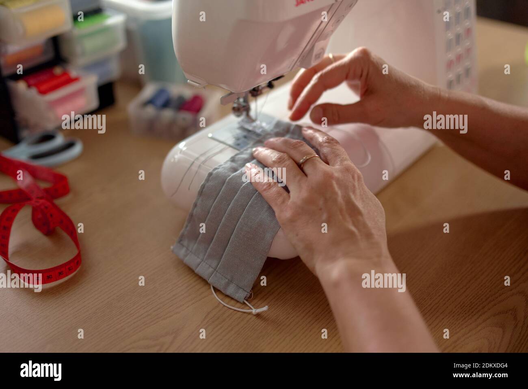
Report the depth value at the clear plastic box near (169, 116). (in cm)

Roughly 98.3 centimeters.

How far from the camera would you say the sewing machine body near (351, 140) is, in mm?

Maybe 848 millimeters.

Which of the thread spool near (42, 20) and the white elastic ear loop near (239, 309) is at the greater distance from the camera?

That's the thread spool.

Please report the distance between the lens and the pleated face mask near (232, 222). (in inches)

About 30.4 inches from the camera.

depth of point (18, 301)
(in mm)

Roughly 760 millimeters.

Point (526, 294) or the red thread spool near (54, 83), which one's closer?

Point (526, 294) is closer to the camera.

